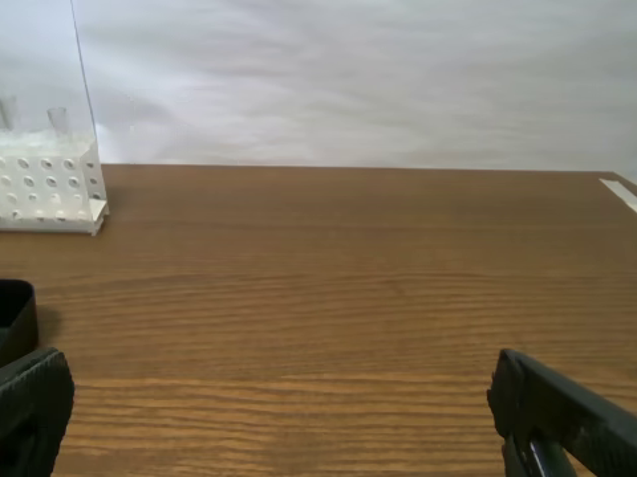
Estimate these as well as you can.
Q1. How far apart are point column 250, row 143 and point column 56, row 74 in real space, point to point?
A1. 26.1 cm.

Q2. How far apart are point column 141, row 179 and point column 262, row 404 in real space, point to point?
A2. 38.4 cm.

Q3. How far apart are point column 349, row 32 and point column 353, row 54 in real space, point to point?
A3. 2.8 cm.

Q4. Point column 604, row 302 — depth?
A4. 42.0 cm.

